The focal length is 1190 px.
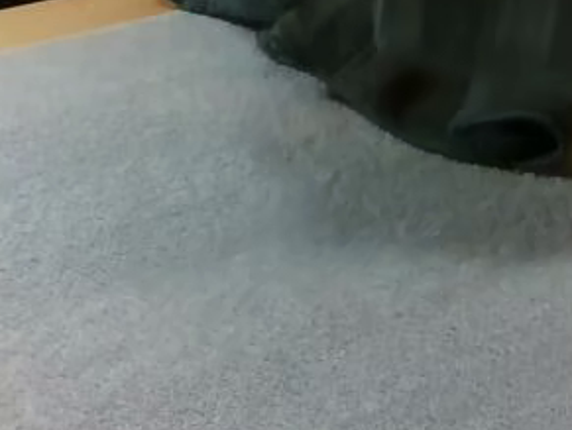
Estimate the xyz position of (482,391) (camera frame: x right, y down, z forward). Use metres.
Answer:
(0.085, 0.077, 0.513)

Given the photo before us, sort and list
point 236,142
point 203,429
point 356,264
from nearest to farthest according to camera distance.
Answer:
point 203,429 → point 356,264 → point 236,142

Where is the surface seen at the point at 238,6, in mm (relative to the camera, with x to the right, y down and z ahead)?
(-30, -132, 768)

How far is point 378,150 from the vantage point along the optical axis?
0.666 meters

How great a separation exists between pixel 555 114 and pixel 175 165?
0.207 m

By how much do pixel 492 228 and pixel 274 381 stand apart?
0.503ft

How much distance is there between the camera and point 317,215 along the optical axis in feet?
2.033

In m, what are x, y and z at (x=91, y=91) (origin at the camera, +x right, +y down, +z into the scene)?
(-0.114, -0.073, 0.721)

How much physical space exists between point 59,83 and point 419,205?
0.239 meters

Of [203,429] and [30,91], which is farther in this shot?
[30,91]

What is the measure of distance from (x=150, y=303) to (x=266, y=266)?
0.194ft

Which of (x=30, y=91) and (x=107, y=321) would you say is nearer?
(x=107, y=321)

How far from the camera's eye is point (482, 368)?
1.721ft

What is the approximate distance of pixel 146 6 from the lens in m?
0.807

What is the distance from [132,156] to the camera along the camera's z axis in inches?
26.22

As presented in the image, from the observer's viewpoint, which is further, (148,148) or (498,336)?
(148,148)

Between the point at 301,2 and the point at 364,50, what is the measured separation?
0.184 ft

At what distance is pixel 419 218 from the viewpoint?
614 millimetres

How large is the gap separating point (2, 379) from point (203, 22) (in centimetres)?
33.0

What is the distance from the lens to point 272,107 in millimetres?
705

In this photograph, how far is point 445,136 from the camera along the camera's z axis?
653 millimetres

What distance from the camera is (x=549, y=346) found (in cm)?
53.5

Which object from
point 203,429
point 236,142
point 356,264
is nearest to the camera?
point 203,429
